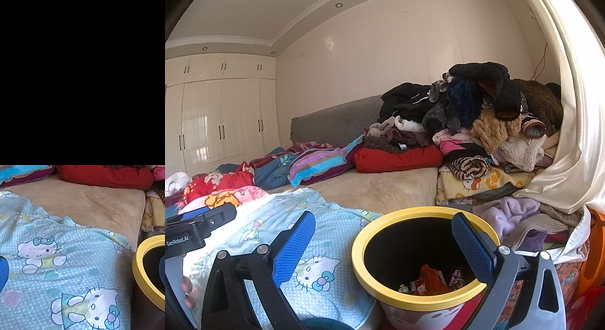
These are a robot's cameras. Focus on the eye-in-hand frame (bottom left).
> How much distance lies between the spot at (42, 222) and the red cushion at pixel (106, 173), point to point?
(1) 53.9 cm
(2) 34.6 cm
1
> What's the range from the camera to the light blue cartoon-cat blanket at pixel (34, 245)?
(1) 170.3 cm
(2) 83.4 cm
(3) 40.9 cm
(4) 347.4 cm
3
> What's the camera depth reading for the spot at (4, 225)?
(1) 44.8 cm
(2) 24.8 cm
(3) 80.8 cm
1
> Which lies at a shorter distance from the camera: the spot at (71, 216) or the red cushion at pixel (106, 173)?
(1) the red cushion at pixel (106, 173)
(2) the spot at (71, 216)
2
> What's the spatial distance between the spot at (105, 293) and the light blue cartoon-cat blanket at pixel (34, 245)?
(1) 67.3 cm
(2) 19.1 cm
(3) 35.9 cm
2
> how far is the spot at (106, 291) from the spot at (152, 232) in real life
(1) 71.1 cm
(2) 25.2 cm
(3) 42.3 cm
(4) 119.4 cm
1
